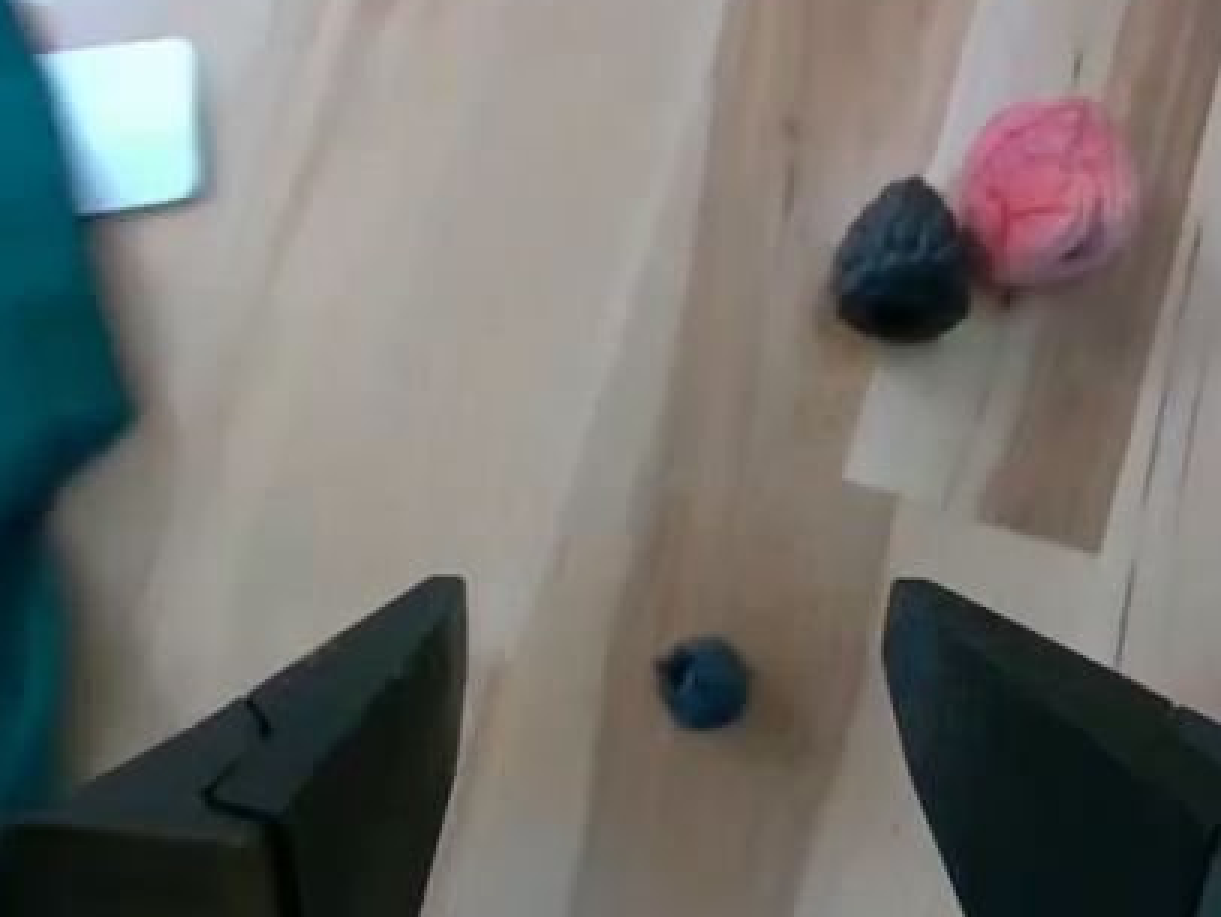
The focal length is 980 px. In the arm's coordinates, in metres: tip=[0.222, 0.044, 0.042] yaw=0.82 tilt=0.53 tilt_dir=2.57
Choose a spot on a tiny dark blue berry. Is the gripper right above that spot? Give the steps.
Tiny dark blue berry: pixel (699, 683)
Spot straight below the gripper: (705, 628)
Gap right in the image ≈ -0.001 m
Gap up in the image ≈ -0.009 m
Image right, in the arm's axes = (cos(yaw), sin(yaw)) = (cos(0.82), sin(0.82)) = (0.682, 0.731)
Image up, in the arm's axes = (-sin(yaw), cos(yaw)) = (-0.731, 0.682)
Move = gap right × image right + gap up × image up = -0.001 × (0.682, 0.731) + (-0.009) × (-0.731, 0.682) = (0.006, -0.007) m
New position = tip + move = (0.222, 0.044) + (0.006, -0.007) = (0.228, 0.037) m
Distance to move = √(0.006² + (-0.007)²) = 0.009 m
Lined up (within 0.02 m)? 0.009 < 0.02, so yes
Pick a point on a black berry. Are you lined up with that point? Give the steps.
Black berry: pixel (900, 260)
Spot straight below the gripper: (705, 628)
Gap right in the image ≈ 0.033 m
Gap up in the image ≈ 0.058 m
Image right, in the arm's axes = (cos(yaw), sin(yaw)) = (cos(0.82), sin(0.82)) = (0.682, 0.731)
Image up, in the arm's axes = (-sin(yaw), cos(yaw)) = (-0.731, 0.682)
Move = gap right × image right + gap up × image up = 0.033 × (0.682, 0.731) + 0.058 × (-0.731, 0.682) = (-0.020, 0.064) m
New position = tip + move = (0.222, 0.044) + (-0.020, 0.064) = (0.202, 0.108) m
Distance to move = √((-0.020)² + 0.064²) = 0.067 m
Lined up (within 0.02 m)? 0.067 ≥ 0.02, so no
